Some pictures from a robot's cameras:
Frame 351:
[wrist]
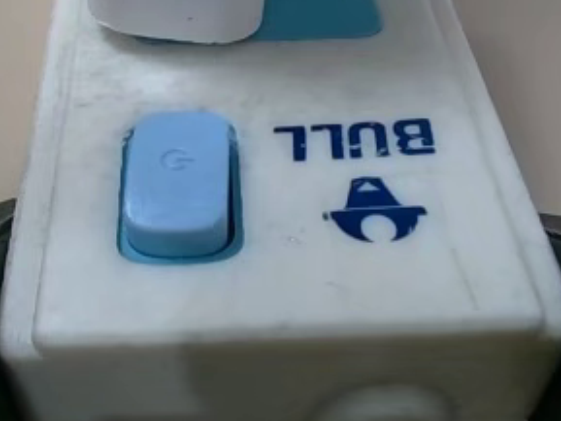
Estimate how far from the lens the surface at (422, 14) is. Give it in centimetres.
Roughly 10.1 cm
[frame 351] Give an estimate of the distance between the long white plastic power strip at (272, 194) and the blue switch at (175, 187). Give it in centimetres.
Roughly 1.1 cm
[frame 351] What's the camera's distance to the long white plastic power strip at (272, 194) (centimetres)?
Roughly 8.2 cm
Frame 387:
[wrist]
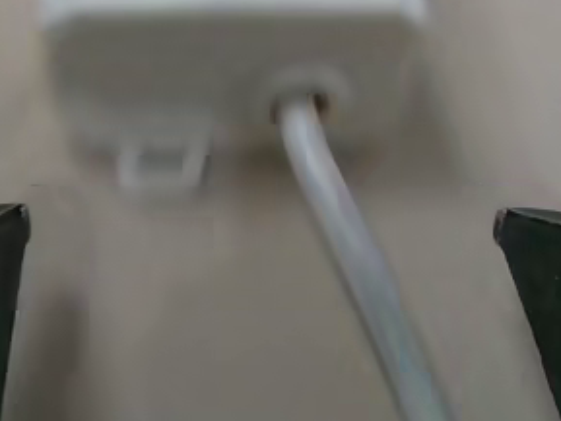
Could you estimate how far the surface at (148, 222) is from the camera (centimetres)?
Roughly 12.8 cm
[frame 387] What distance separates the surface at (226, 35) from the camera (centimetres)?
Roughly 10.8 cm
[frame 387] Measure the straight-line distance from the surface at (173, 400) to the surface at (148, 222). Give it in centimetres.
Roughly 3.0 cm
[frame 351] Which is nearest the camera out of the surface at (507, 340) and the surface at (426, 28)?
The surface at (507, 340)
